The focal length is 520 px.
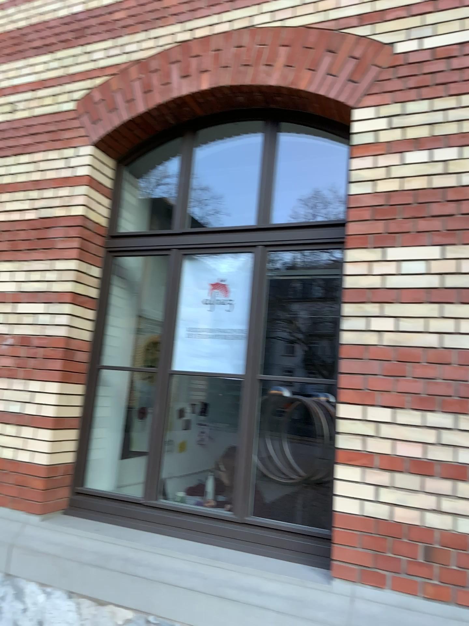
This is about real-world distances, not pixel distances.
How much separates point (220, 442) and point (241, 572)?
1.85m

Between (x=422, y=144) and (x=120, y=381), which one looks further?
(x=120, y=381)

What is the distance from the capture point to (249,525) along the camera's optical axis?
2.76 m

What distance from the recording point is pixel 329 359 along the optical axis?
2.56 meters

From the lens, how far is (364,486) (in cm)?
238

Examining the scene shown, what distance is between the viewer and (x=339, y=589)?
2328mm

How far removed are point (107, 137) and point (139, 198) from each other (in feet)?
3.83

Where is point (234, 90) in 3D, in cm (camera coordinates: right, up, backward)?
(1, 128, -309)

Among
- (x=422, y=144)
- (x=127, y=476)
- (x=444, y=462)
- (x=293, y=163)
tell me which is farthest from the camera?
(x=293, y=163)

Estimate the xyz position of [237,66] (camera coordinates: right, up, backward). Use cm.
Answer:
(2, 143, -310)

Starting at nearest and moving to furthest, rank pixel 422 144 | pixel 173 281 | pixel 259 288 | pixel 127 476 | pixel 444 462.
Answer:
pixel 444 462, pixel 422 144, pixel 259 288, pixel 173 281, pixel 127 476

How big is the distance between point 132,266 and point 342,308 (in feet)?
7.10

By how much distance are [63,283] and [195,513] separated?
1.63m

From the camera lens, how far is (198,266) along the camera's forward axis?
3.30 m

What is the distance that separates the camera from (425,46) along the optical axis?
2.67 meters

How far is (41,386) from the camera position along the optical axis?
126 inches

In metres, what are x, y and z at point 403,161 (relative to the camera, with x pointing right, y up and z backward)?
(0.85, 0.73, -2.60)

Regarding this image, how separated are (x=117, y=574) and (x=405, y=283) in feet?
6.77

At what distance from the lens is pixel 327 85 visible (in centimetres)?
285

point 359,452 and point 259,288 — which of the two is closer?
point 359,452

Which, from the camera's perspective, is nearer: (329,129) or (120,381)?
(329,129)

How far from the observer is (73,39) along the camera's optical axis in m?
3.65

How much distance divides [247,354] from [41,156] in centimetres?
198
